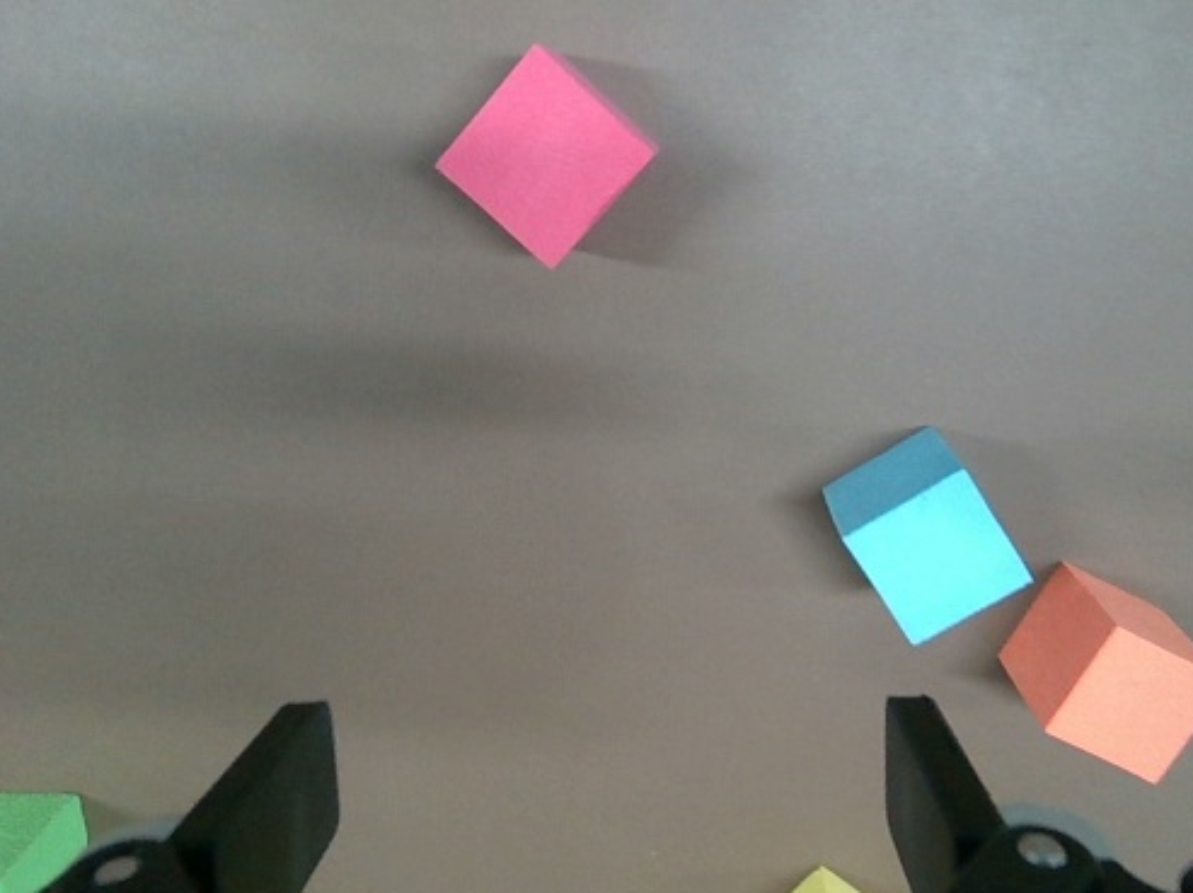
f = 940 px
Question: If the robot grabbed the teal block located at (928,538) when it meant to grab the orange block located at (1111,671), did it err to the right or left?
1) right
2) left
Answer: 2

Question: An instruction says 'move ___ from the orange block located at (1111,671) to reach the teal block located at (928,538)' in the camera's view. Which word would make it wrong, right or left?
1) left
2) right
Answer: 2

